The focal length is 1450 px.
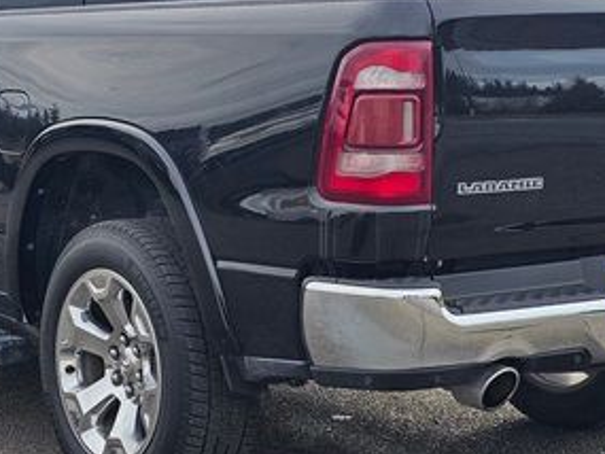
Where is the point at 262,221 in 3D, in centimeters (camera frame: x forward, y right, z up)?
(368, -10, 1)

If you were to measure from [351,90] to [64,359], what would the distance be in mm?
1364

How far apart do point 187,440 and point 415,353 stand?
0.76m

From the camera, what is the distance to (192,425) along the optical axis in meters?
3.91

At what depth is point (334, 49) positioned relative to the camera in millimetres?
3532

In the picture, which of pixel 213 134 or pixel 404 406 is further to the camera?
pixel 404 406

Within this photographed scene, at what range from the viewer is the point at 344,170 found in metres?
3.52

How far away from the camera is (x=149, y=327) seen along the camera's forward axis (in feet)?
13.2

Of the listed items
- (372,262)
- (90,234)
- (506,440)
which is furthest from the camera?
(506,440)

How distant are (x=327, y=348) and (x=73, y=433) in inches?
42.8

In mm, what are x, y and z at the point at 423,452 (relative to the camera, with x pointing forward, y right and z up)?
(4821, 396, -740)

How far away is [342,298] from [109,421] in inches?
42.8

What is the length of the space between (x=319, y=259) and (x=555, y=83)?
30.5 inches

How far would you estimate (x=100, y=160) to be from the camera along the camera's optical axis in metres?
4.27

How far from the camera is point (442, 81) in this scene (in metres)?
3.53

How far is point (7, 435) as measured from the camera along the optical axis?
4916mm

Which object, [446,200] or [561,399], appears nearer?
[446,200]

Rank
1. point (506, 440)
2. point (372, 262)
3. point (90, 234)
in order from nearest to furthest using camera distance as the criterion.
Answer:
1. point (372, 262)
2. point (90, 234)
3. point (506, 440)

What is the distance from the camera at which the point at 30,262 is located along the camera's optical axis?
4.59m

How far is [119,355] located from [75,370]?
21 centimetres

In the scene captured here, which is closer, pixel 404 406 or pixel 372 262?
pixel 372 262

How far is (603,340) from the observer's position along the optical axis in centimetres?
377

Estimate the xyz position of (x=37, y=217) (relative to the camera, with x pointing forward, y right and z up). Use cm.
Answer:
(455, -84, 3)
